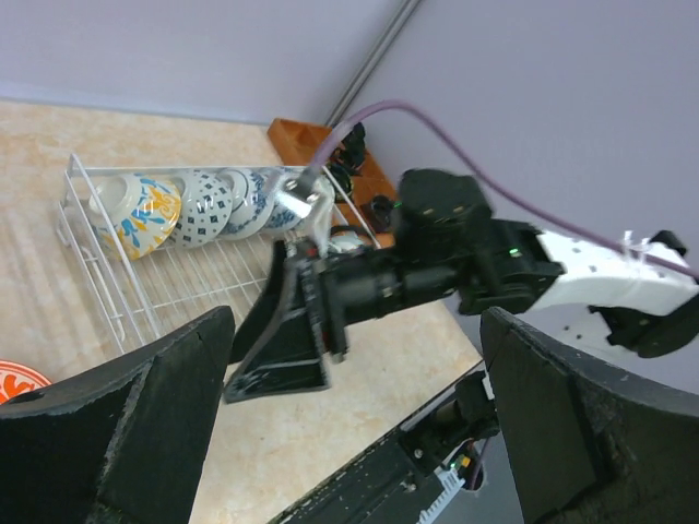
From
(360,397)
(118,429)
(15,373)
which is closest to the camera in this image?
(118,429)

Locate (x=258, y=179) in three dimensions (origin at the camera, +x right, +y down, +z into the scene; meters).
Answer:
(-0.144, -0.124, 0.635)

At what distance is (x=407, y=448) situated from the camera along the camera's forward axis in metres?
0.66

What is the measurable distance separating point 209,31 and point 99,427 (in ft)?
2.77

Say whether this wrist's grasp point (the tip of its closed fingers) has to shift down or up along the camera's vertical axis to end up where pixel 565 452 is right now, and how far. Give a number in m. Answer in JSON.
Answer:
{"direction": "down", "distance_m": 0.021}

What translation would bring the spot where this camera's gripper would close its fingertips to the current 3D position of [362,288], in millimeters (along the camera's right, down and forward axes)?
(4, 1, 187)

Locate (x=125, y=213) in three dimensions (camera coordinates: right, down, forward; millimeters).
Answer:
(-266, -57, 490)

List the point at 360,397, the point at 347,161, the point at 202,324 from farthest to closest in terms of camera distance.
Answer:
the point at 347,161 → the point at 360,397 → the point at 202,324

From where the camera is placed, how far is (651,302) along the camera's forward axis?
0.43 meters

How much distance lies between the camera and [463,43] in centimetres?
91.1

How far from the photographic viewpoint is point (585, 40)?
30.00 inches

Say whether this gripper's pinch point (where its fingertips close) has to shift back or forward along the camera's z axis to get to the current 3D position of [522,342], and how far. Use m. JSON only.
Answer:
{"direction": "back", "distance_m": 0.038}

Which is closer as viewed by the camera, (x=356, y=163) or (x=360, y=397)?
(x=360, y=397)

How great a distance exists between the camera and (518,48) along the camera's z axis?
0.84 meters

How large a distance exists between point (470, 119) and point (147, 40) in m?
0.64

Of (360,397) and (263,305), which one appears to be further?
(360,397)

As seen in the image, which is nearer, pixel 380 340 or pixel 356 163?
pixel 380 340

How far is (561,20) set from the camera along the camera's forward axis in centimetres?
78.2

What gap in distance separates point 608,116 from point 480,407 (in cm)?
56.6

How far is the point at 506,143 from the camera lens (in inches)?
34.98

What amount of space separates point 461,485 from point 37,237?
2.328 ft

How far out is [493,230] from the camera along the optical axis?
0.36m

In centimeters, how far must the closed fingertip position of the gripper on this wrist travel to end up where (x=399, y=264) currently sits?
20.0

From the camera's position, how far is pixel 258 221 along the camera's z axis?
629 millimetres

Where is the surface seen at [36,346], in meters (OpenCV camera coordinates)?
(-0.352, 0.093, 0.466)

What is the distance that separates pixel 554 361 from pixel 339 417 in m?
0.58

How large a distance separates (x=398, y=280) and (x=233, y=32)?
0.68 metres
